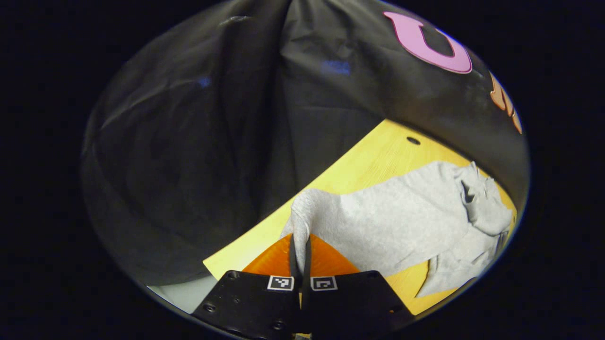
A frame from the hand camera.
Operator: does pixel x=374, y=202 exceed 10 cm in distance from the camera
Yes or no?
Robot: Yes
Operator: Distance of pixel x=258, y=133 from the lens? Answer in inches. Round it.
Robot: Approximately 20 in.
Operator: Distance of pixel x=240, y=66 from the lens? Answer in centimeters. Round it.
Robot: Roughly 29 cm from the viewpoint.
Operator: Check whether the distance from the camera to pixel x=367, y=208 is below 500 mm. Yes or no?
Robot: Yes
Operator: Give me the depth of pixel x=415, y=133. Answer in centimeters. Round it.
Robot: 43 cm from the camera.
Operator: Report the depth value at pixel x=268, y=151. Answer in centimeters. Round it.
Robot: 61 cm.
